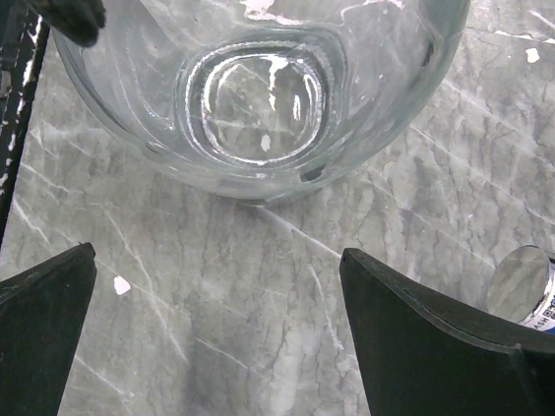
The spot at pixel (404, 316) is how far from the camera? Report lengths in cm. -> 9.6cm.
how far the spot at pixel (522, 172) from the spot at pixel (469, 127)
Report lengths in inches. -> 1.4in.
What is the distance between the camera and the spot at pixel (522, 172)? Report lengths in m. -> 0.229m.
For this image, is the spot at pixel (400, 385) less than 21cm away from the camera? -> Yes.
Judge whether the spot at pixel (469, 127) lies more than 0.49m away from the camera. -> No.
